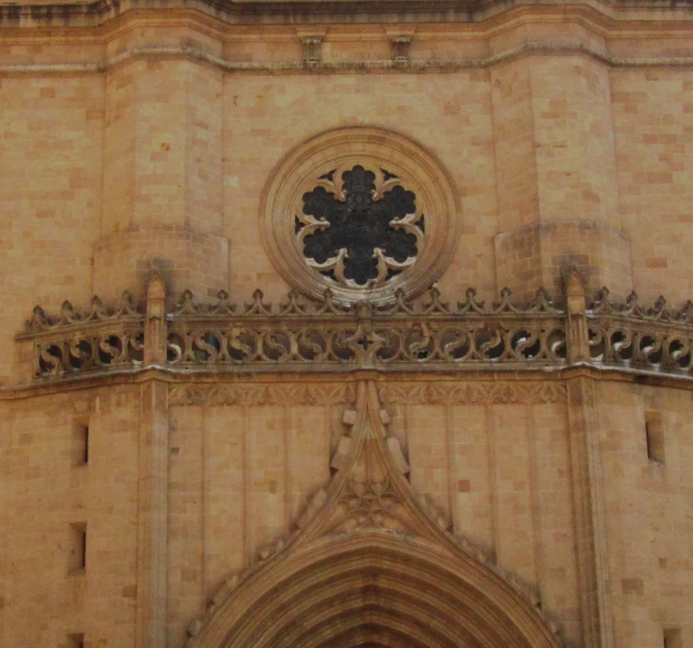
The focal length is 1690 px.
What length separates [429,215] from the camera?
86.8ft

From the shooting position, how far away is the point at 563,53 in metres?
26.4

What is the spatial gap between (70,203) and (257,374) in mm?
4378

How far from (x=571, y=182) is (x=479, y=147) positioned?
70.6 inches

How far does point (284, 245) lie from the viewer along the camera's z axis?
26.1m

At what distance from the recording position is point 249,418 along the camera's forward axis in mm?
24159

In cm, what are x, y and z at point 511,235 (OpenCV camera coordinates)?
(252, -135, 2575)

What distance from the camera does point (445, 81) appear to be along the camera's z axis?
2700 cm

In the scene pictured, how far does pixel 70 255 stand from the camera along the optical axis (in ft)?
84.7

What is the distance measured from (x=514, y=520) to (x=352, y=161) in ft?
21.5

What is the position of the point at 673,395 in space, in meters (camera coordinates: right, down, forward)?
(4.77, 1.04, 24.82)

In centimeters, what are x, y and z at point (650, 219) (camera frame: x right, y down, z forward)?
(472, -163, 2627)

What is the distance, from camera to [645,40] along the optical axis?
27.5 meters

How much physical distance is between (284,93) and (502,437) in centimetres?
676

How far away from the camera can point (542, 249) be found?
25232mm

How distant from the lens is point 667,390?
24783mm

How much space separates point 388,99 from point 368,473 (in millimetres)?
6427

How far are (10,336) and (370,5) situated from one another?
779 centimetres
